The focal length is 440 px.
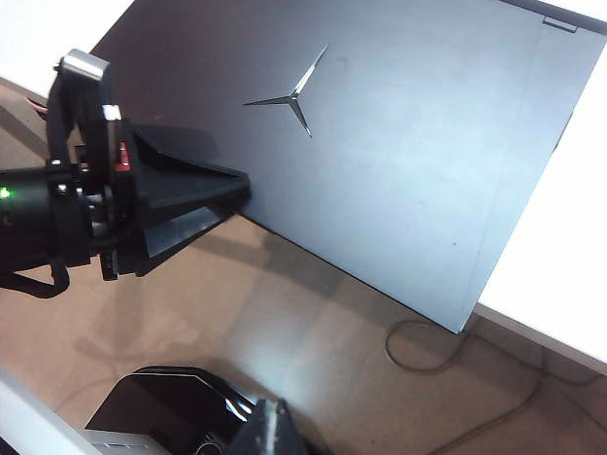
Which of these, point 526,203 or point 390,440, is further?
point 390,440

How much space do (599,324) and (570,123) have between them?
0.145 m

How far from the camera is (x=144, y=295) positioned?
1112mm

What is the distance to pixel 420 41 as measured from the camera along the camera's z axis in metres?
0.340

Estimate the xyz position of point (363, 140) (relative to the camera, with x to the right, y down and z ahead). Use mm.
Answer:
(43, -62, 316)

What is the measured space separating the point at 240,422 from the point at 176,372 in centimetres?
18.1

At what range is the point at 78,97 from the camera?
250 mm

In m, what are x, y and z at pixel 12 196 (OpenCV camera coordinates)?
(-0.145, -0.015, 0.224)

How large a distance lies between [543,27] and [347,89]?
15.4cm

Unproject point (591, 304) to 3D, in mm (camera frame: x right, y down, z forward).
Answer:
(180, 48, 275)

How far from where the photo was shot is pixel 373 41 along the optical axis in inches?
13.61

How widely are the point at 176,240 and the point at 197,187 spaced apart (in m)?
0.038

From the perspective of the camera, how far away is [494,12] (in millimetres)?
340

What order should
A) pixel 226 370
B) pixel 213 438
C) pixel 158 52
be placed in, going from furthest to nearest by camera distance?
pixel 226 370, pixel 213 438, pixel 158 52

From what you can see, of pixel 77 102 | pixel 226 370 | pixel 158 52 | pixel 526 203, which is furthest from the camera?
pixel 226 370

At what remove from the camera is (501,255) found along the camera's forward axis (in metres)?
0.293

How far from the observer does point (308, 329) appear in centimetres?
102.3

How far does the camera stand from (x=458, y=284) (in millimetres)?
272

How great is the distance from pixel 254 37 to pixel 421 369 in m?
0.810

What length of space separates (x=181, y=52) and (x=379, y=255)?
236mm

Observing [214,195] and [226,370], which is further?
[226,370]

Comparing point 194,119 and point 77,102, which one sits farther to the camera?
point 194,119

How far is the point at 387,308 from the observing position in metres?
1.014
